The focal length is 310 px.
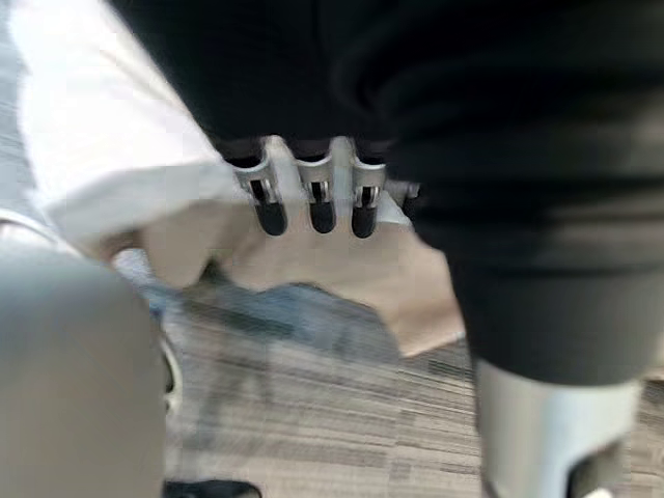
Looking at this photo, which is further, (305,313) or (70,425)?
(305,313)

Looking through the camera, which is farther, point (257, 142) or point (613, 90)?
point (257, 142)

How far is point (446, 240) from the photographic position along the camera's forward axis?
6.3 cm

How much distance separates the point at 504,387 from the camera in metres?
0.067

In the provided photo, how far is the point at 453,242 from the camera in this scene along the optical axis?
0.062m

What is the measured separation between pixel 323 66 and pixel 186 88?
0.034 meters

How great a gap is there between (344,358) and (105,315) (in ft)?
1.403

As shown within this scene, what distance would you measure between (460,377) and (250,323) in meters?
0.429

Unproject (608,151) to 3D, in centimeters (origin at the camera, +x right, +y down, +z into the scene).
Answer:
(4.0, -1.6, 4.6)

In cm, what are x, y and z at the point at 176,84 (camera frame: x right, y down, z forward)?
(-3.8, -4.0, 7.3)

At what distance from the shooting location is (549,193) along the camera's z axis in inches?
2.02

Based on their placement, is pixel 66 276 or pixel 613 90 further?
pixel 66 276

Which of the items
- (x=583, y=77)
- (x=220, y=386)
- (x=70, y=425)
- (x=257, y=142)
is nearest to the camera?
(x=583, y=77)

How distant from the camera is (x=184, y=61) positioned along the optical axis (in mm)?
66

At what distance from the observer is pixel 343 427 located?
53.5cm

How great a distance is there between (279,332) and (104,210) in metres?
0.361

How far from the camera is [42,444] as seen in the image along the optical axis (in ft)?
0.442

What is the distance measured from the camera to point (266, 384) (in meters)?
0.496

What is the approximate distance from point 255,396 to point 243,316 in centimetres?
12.5

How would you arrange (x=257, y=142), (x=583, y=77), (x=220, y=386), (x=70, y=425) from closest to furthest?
(x=583, y=77)
(x=257, y=142)
(x=70, y=425)
(x=220, y=386)

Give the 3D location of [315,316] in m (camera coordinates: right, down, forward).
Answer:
(-0.042, 0.100, 0.536)

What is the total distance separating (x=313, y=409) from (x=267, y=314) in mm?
176

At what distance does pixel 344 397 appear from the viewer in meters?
0.542
